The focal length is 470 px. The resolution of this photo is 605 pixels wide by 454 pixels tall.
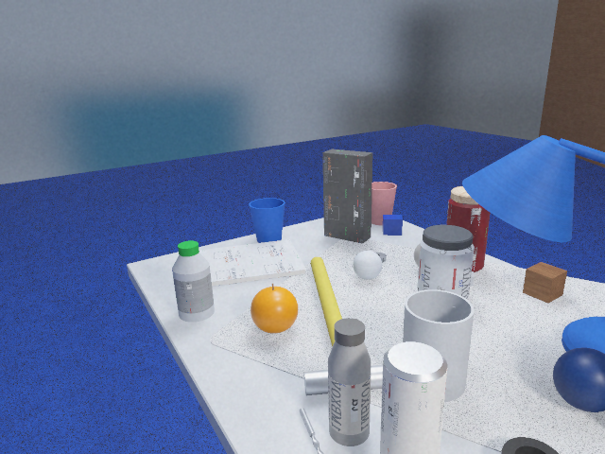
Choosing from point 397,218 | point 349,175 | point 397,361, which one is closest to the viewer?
point 397,361

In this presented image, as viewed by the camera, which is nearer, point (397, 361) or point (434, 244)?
point (397, 361)

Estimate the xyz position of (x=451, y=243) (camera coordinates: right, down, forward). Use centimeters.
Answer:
(21.9, 2.4, 68.7)

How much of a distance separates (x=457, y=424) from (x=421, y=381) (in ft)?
0.56

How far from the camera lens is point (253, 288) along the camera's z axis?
2.627 ft

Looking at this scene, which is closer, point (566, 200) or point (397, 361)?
point (397, 361)

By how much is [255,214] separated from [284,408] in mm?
489

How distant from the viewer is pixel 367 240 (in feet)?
3.22

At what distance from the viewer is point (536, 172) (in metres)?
0.53

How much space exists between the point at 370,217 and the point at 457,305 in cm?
43.7

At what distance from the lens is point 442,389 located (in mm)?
385

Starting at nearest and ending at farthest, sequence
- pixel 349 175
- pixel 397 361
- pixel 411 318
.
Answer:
1. pixel 397 361
2. pixel 411 318
3. pixel 349 175

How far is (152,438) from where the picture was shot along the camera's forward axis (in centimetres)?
138.1

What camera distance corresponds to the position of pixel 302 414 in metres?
0.51

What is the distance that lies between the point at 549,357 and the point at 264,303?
1.235ft

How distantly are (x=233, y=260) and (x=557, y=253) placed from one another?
2194 millimetres

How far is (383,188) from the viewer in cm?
108.8

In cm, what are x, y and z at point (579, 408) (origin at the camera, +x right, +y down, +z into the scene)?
(29.4, 19.2, 49.7)

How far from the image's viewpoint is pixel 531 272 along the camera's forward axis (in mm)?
733

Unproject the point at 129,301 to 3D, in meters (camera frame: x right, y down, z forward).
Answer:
(-0.800, 0.342, 2.158)

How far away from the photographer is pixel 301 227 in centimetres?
107.0

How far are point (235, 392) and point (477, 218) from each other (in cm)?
48.4

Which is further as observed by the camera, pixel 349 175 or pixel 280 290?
pixel 349 175
